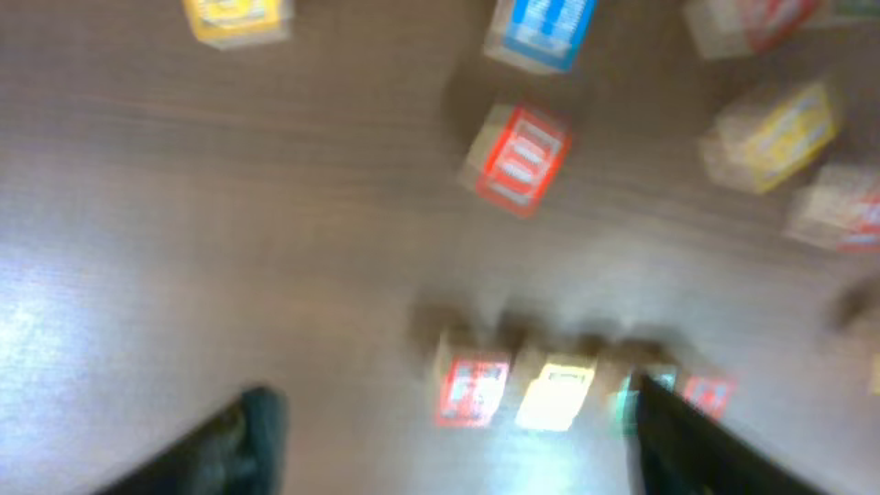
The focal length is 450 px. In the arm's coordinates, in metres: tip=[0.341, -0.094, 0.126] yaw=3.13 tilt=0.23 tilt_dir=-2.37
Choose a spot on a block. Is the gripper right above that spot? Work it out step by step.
Block: at (539, 26)
Going straight down, the gripper lands at: (394, 236)
Offset right in the image ≈ 0.056 m
Offset up in the image ≈ 0.093 m
Image right, in the arm's axes = (cos(yaw), sin(yaw)) = (cos(3.13), sin(3.13)) = (-1.000, 0.012)
Image up, in the arm's axes = (-sin(yaw), cos(yaw)) = (-0.012, -1.000)
Move = offset right × image right + offset up × image up = 0.056 × (-1.000, 0.012) + 0.093 × (-0.012, -1.000) = (-0.057, -0.092) m
Target = tip + move = (0.341, -0.094) + (-0.057, -0.092) = (0.284, -0.186) m
Distance to move = √((-0.057)² + (-0.092)²) = 0.108 m
Lined up (within 0.02 m)? 0.108 ≥ 0.02, so no
